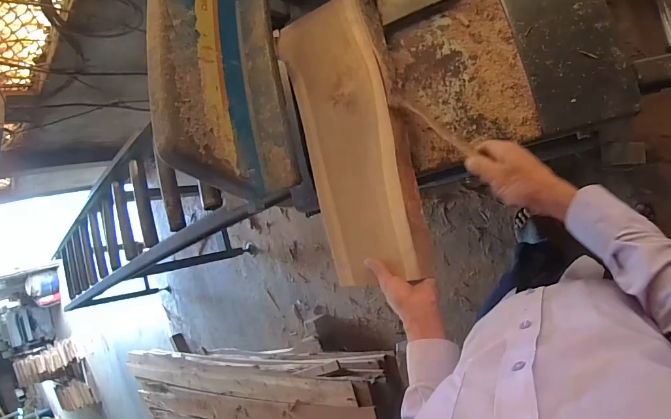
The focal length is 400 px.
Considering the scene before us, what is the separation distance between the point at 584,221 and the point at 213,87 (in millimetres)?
558

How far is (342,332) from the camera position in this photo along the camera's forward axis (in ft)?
6.331

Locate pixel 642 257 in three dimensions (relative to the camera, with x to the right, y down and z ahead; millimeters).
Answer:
(315, 46, 324)

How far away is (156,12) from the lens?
0.530 m

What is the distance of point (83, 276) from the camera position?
197.2cm

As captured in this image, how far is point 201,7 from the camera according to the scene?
1.940ft

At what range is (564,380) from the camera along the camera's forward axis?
0.255 m

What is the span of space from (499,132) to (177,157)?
484 mm

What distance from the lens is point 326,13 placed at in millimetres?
706

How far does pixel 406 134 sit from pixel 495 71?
0.180 meters

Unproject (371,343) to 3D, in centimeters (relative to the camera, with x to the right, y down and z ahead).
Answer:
(15.9, 63.8, 184.3)

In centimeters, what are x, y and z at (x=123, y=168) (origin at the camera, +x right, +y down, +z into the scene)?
(-84.8, -17.3, 141.4)

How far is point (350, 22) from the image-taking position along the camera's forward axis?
2.188 feet

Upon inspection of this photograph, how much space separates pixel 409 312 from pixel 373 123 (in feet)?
1.024

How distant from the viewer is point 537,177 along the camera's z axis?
0.430m

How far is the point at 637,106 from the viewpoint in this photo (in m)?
0.436
